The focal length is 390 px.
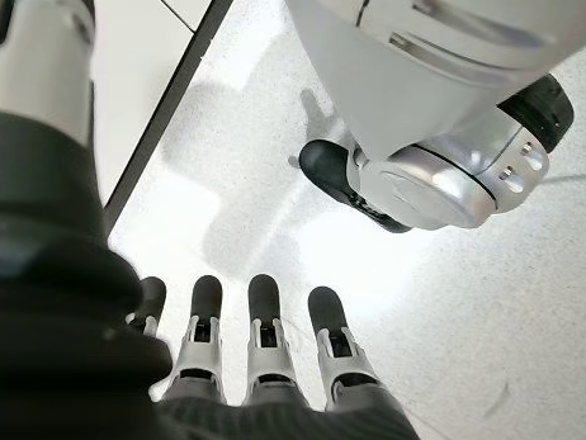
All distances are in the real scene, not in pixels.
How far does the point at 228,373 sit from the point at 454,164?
0.529 m

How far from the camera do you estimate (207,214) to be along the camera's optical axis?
0.659 m

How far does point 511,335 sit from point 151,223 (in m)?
0.563

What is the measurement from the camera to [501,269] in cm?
63.1

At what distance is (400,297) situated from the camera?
0.645m

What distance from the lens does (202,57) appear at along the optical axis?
635 mm

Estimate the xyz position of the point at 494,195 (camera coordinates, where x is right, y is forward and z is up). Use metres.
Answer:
(0.127, 0.293, 0.016)

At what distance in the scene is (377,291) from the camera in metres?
0.647

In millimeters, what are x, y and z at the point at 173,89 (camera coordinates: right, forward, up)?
(-186, 599, 205)

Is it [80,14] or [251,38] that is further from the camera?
[251,38]

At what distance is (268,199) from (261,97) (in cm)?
16.5

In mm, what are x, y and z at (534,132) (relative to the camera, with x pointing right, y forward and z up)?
(146, 285, 55)

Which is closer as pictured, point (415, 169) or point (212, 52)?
point (415, 169)

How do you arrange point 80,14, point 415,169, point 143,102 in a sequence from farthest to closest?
point 143,102
point 415,169
point 80,14

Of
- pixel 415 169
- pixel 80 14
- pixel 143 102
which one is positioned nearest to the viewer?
pixel 80 14

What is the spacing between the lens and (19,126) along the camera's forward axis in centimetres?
5.5

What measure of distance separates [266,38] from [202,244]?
347mm

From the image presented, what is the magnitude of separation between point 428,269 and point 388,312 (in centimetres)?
8.6

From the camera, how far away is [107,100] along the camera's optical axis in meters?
0.476

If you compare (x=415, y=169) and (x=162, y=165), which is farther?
(x=162, y=165)

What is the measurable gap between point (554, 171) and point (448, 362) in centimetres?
29.8

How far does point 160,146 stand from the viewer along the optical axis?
656 mm

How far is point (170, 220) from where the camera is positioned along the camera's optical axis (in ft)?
2.180
